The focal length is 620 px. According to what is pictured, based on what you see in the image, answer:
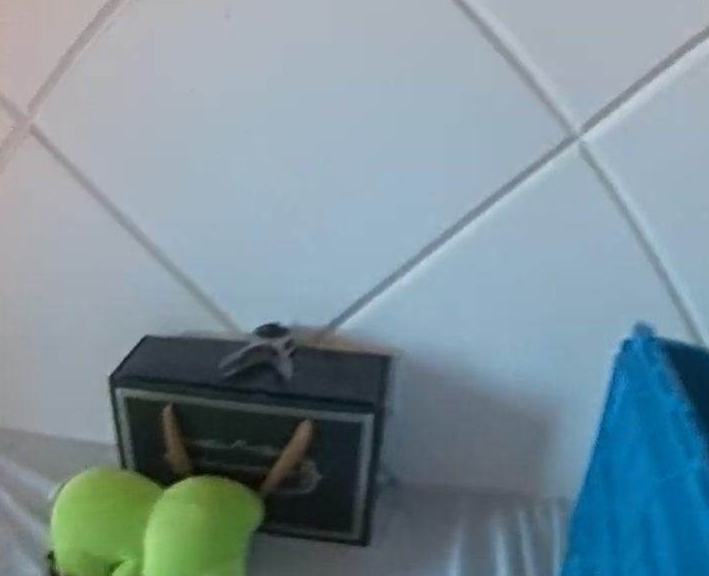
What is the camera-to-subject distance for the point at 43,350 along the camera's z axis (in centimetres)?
60.9

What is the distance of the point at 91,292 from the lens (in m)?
0.585

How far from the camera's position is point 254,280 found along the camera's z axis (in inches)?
22.90

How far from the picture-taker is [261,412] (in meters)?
0.527

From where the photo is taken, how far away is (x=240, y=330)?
598mm
